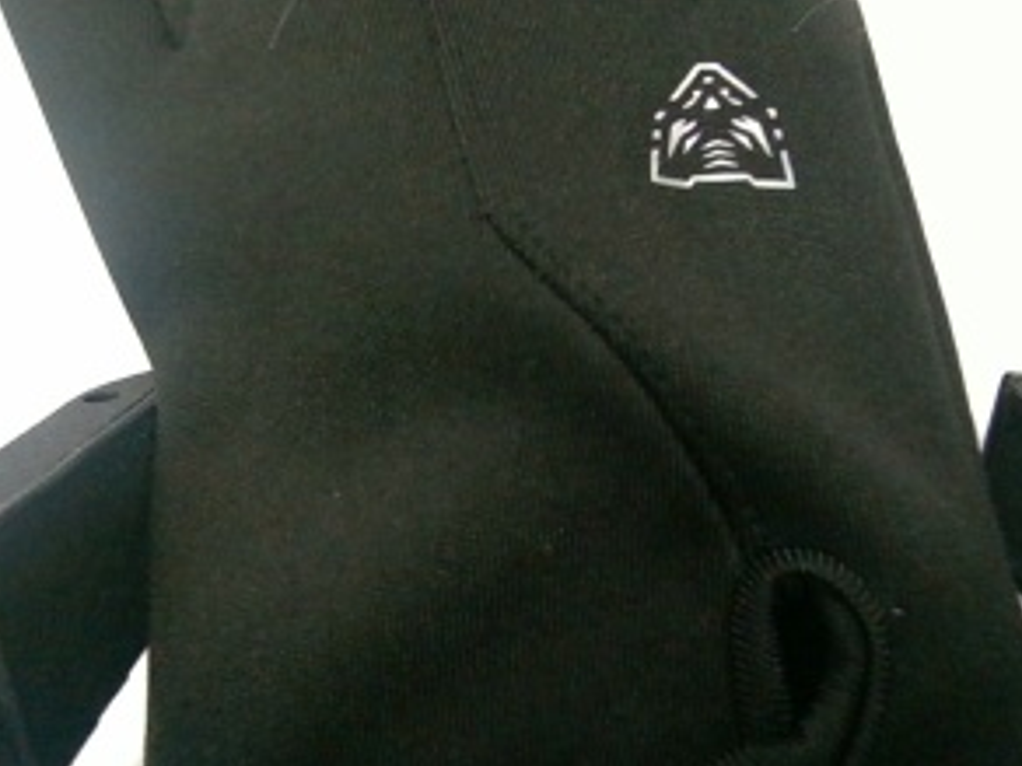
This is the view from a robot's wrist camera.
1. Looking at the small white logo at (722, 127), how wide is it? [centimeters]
Somewhere near 1.3 cm.
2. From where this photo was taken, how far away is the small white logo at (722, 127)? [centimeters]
Somewhere near 7.8 cm.
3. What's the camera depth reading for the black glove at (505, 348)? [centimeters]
7.3 cm or so.
